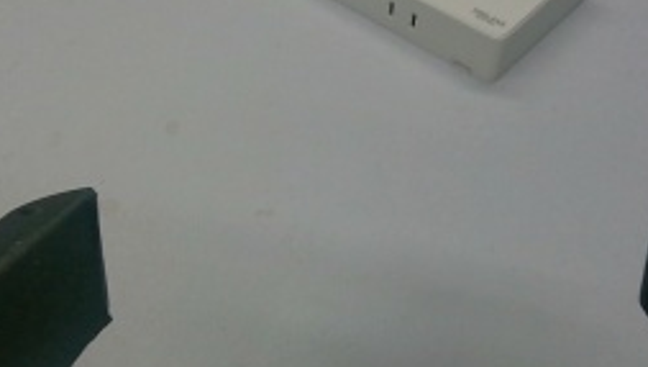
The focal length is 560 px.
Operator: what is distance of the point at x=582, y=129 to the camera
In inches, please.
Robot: About 8.7 inches
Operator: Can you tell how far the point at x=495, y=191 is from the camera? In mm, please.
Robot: About 205 millimeters
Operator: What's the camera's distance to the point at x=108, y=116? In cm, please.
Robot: About 23.2 centimeters
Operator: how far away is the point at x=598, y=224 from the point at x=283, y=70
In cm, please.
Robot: About 14.1 centimeters
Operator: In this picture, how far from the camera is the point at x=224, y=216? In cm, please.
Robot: About 20.1 centimeters
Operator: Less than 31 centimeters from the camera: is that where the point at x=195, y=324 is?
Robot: Yes
